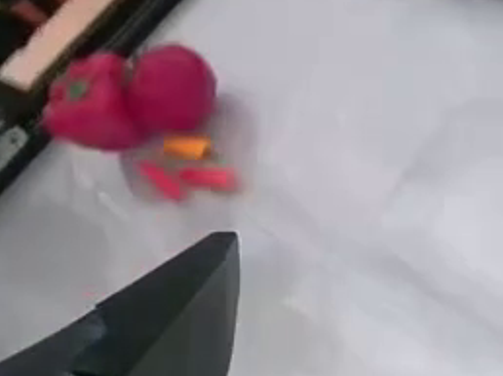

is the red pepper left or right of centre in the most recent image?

Left.

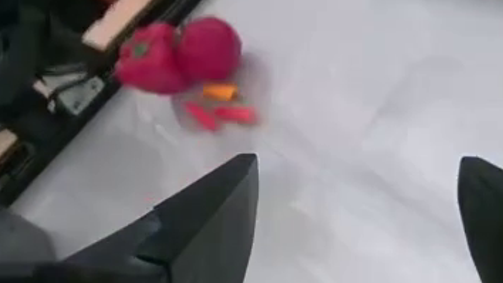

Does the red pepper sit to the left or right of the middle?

Left.

